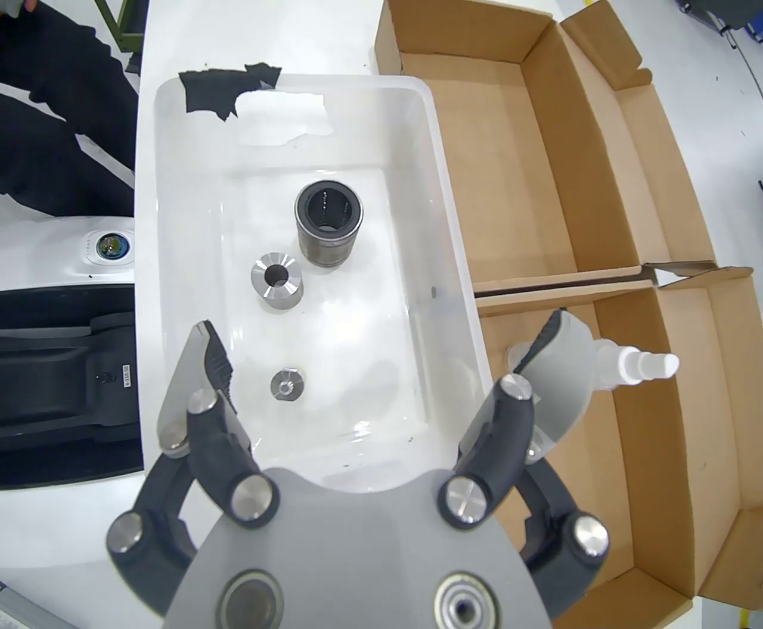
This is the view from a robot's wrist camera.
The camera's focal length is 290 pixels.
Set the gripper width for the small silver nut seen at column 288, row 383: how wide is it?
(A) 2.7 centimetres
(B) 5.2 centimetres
A

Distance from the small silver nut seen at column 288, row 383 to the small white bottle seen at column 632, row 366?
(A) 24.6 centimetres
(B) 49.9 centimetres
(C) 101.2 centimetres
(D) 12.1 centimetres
A

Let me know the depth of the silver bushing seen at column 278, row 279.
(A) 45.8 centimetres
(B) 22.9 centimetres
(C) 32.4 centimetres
B

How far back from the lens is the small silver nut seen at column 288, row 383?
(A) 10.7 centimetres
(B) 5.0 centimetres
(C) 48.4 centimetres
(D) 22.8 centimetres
D

